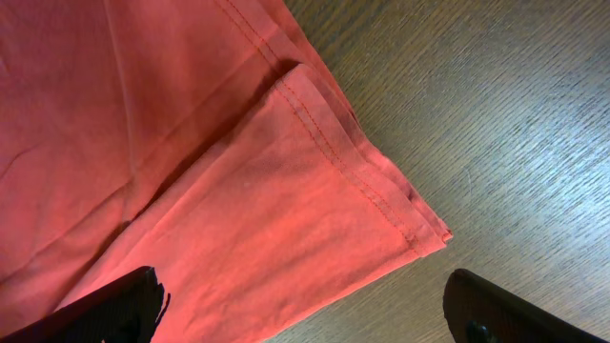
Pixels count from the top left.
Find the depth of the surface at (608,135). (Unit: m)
0.174 m from the camera.
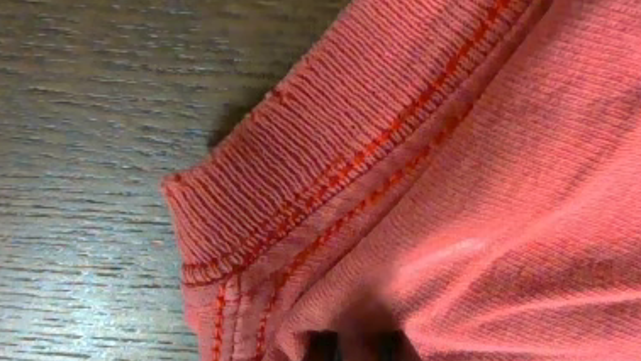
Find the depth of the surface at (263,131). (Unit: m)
0.086 m from the camera.
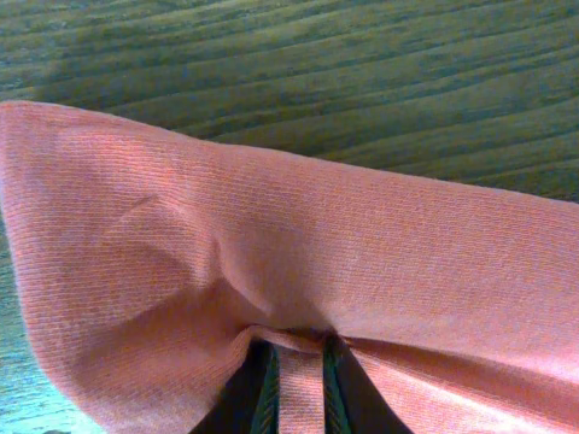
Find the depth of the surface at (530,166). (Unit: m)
0.093 m from the camera.
